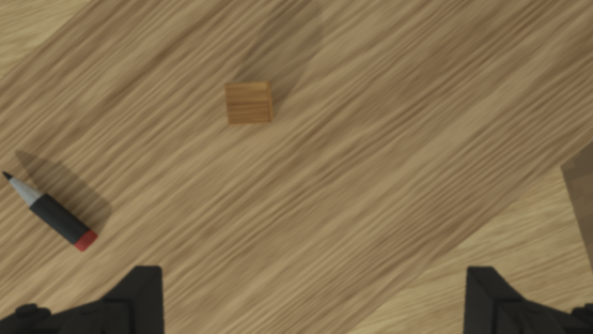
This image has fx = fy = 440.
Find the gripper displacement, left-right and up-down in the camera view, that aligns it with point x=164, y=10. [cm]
13cm left, 13cm up
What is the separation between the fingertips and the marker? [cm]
34cm
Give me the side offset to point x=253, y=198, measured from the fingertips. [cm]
6cm left
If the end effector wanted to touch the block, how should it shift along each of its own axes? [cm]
5cm left, 5cm up, 23cm forward
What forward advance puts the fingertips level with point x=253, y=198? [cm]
27cm
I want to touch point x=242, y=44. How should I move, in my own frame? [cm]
6cm left, 10cm up, 27cm forward
